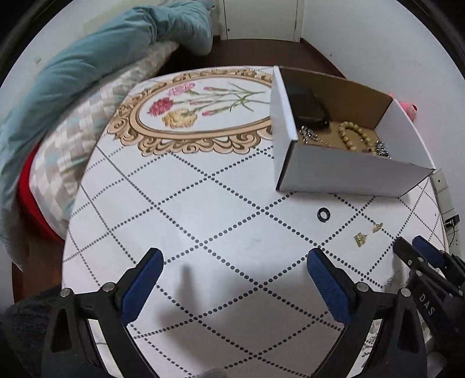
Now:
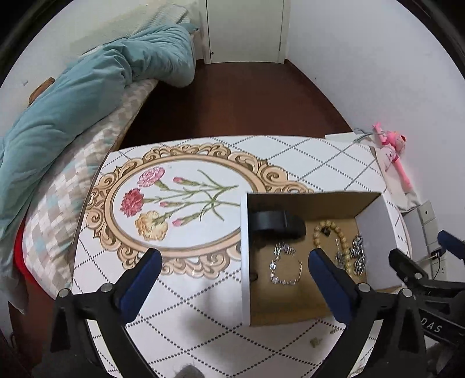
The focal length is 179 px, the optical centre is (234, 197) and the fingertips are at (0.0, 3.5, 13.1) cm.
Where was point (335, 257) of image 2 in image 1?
[362, 151]
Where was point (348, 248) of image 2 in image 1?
[373, 146]
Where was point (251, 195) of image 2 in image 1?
[286, 70]
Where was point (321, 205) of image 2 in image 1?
[344, 100]
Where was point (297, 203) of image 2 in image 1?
[322, 88]
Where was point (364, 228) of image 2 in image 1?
[385, 135]
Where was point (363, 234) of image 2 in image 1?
[384, 141]
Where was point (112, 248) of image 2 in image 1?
[133, 142]
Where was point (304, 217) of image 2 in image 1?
[329, 111]
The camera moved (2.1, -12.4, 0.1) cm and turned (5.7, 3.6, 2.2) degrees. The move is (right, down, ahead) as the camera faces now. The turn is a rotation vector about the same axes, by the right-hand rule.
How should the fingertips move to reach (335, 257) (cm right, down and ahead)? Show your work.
In image 1: (362, 151)
Lens distortion: too large to triangulate
Depth by eye ~ 19.8 cm
Right of the camera ~ 13.2 cm
Down from the camera ~ 7.8 cm
From the fingertips = (right, down, depth) - fingertips = (13.2, 7.8, 19.8) - (0.0, 3.5, 13.1) = (13.2, 4.3, 6.7) cm
Is that point where the fingertips would close? no
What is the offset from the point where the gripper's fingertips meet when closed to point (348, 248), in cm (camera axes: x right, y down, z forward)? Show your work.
In image 1: (373, 146)
Lens distortion: too large to triangulate
Depth by eye ~ 19.9 cm
Right of the camera ~ 15.4 cm
Down from the camera ~ 6.9 cm
From the fingertips = (right, down, depth) - fingertips = (15.4, 6.9, 19.9) - (0.0, 3.5, 13.1) = (15.4, 3.4, 6.8) cm
Is that point where the fingertips would close? no
